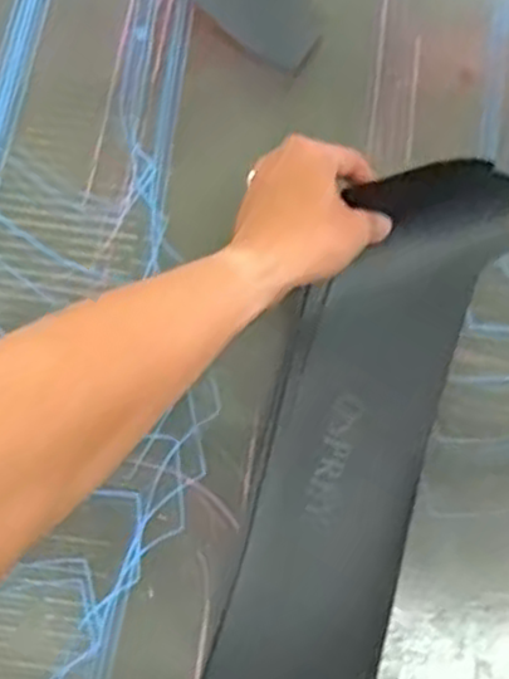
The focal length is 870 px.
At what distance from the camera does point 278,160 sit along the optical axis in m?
0.576

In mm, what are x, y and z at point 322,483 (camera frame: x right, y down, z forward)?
(45, 95, 573)

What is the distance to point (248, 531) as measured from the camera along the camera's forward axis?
0.560m

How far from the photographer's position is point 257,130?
691mm

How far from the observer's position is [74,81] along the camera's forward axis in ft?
2.378

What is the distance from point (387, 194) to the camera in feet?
2.027

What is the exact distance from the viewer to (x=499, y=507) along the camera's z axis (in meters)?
0.572

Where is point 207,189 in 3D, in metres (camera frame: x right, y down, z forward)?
(-0.035, -0.112, 0.668)

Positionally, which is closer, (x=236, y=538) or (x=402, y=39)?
(x=236, y=538)

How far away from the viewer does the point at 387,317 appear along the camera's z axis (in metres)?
0.618

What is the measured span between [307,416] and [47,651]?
0.226 m

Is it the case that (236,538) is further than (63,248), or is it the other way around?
(63,248)

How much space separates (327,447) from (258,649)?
140mm

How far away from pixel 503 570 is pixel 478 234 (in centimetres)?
23.8

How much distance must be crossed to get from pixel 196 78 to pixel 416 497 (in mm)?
369

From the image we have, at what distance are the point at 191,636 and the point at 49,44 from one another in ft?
1.565

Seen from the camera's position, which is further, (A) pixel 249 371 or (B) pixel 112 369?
(A) pixel 249 371

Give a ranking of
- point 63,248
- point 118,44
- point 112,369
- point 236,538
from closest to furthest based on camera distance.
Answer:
point 112,369
point 236,538
point 63,248
point 118,44

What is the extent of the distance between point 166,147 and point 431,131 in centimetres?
20.7

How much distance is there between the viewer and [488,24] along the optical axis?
0.735 m

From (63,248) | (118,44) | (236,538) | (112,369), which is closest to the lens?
(112,369)

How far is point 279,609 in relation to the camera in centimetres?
53.7

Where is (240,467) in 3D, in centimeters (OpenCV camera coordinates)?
(-0.9, 8.5, 57.9)
